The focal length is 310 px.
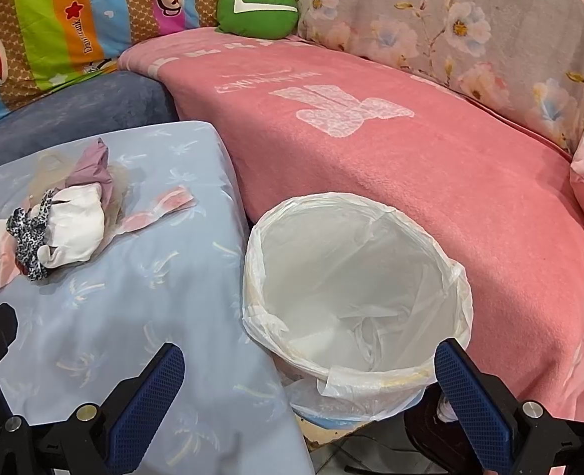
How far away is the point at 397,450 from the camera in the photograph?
77.8 centimetres

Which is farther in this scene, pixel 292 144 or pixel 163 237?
pixel 292 144

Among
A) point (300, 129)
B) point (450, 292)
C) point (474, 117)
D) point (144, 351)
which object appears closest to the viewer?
point (144, 351)

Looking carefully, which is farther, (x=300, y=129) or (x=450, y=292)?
(x=300, y=129)

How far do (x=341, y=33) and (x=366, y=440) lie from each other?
1.458 meters

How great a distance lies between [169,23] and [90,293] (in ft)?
3.818

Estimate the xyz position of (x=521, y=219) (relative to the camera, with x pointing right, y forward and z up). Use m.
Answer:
(0.350, 0.380, 0.035)

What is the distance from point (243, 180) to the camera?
60.7 centimetres

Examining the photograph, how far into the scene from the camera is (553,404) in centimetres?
24.8

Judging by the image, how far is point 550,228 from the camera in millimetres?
375

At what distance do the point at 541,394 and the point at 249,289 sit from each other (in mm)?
390

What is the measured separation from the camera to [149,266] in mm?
308

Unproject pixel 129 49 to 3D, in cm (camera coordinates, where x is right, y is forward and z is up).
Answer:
(-62.5, 90.2, 72.4)

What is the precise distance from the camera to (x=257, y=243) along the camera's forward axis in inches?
12.55

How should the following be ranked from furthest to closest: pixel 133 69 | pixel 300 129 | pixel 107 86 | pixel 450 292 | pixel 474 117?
1. pixel 133 69
2. pixel 107 86
3. pixel 474 117
4. pixel 300 129
5. pixel 450 292

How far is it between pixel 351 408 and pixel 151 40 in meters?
1.304

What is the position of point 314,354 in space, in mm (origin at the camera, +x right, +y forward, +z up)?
(36, 476, -188)

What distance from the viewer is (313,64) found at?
79.7cm

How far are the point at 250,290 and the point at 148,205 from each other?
201 millimetres

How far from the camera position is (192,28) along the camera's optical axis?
40.82 inches

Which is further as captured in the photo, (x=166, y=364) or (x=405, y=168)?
(x=405, y=168)

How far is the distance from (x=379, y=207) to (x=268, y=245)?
0.152 m

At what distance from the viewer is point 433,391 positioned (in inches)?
18.46
